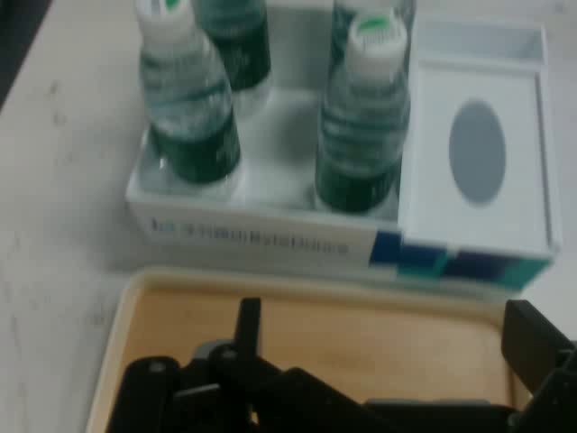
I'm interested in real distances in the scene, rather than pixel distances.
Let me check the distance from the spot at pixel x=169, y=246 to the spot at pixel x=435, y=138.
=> Around 22.7 cm.
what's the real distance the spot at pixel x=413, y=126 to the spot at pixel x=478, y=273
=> Around 11.8 cm.
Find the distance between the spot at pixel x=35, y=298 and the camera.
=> Around 43.2 cm.
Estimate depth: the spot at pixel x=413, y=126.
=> Around 40.6 cm.
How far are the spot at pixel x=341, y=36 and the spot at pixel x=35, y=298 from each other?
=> Around 30.9 cm.
